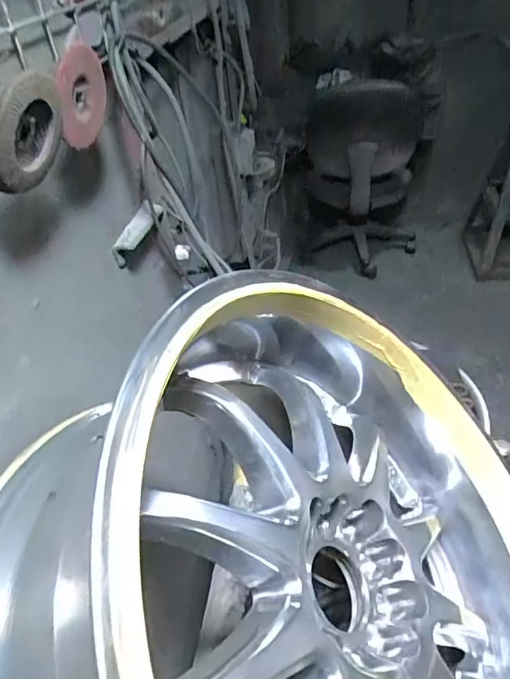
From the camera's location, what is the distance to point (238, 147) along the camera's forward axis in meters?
1.198

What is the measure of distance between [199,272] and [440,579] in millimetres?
582

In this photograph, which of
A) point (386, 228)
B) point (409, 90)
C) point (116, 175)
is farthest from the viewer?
point (386, 228)

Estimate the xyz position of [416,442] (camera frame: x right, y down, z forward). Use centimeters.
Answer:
(18.2, 11.6, 57.5)

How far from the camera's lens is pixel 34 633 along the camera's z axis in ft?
1.143

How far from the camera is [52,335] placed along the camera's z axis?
0.572 meters

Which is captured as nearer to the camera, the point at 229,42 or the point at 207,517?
the point at 207,517

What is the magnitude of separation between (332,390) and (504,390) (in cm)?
120.4

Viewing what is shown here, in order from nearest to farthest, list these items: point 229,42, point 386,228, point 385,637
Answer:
point 385,637 → point 229,42 → point 386,228

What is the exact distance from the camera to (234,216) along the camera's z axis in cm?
125.8

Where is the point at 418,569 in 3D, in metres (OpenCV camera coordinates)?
(0.138, 0.195, 0.432)

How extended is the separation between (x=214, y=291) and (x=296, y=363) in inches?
7.62

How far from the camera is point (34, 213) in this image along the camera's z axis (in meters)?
0.522

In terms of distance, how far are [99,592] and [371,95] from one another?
1568 millimetres

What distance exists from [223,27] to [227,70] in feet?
0.326

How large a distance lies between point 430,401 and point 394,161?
4.993 feet

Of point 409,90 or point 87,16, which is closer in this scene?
point 87,16

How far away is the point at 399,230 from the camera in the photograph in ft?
6.740

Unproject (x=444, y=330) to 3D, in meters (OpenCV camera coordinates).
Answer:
(0.648, -0.031, 1.747)

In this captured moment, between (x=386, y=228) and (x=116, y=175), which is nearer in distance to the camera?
(x=116, y=175)

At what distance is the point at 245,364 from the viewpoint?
50.5 centimetres

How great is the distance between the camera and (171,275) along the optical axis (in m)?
0.842

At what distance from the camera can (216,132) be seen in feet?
3.630
